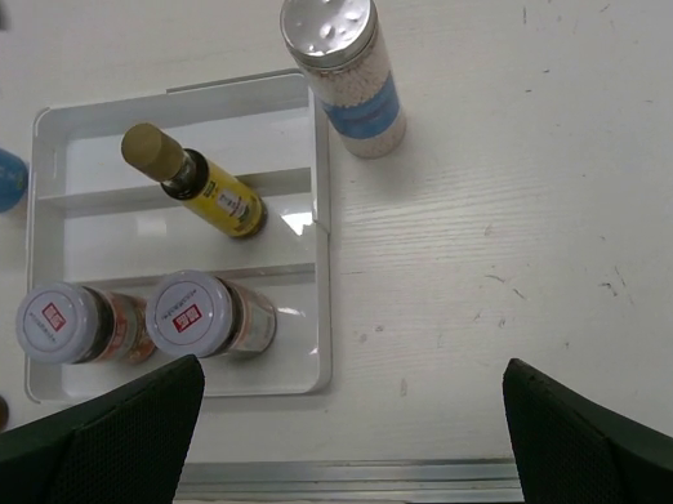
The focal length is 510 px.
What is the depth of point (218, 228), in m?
0.414
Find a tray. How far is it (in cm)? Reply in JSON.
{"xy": [107, 230], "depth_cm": 47.2}
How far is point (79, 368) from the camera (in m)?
0.463
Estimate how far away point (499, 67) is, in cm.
42.3
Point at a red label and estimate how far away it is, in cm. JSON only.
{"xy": [50, 312], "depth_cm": 36.4}
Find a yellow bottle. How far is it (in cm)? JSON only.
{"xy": [213, 193], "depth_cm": 36.0}
